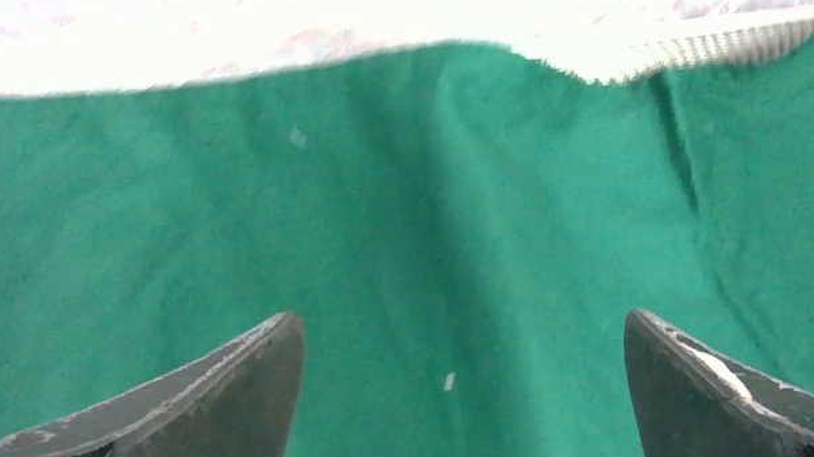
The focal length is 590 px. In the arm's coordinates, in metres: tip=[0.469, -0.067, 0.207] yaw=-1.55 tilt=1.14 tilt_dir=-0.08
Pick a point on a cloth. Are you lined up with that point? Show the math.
Cloth: pixel (440, 197)
Spot straight below the gripper: (402, 359)
Offset right in the image ~ 0.015 m
Offset up in the image ~ 0.076 m
Image right, in the arm's axes = (cos(yaw), sin(yaw)) = (cos(-1.55), sin(-1.55)) = (0.021, -1.000)
Image up, in the arm's axes = (-sin(yaw), cos(yaw)) = (1.000, 0.021)
Move = offset right * image right + offset up * image up = 0.015 * (0.021, -1.000) + 0.076 * (1.000, 0.021) = (0.076, -0.013) m
New position = tip + move = (0.469, -0.067) + (0.076, -0.013) = (0.545, -0.080) m
Distance to move = sqrt(0.076**2 + (-0.013)**2) = 0.077 m
Lined up (within 0.02 m)? 0.077 >= 0.02, so no
